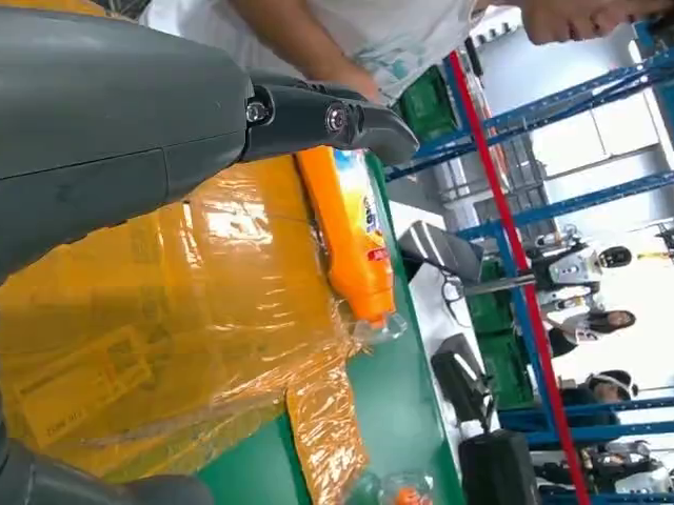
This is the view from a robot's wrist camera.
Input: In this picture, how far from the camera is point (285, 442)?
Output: It's 35.8 centimeters away.
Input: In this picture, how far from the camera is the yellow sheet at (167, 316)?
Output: It's 28.0 centimeters away.
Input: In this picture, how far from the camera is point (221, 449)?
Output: It's 29.7 centimeters away.
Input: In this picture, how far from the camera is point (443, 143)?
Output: It's 185.6 centimeters away.
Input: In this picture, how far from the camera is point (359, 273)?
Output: It's 47.3 centimeters away.
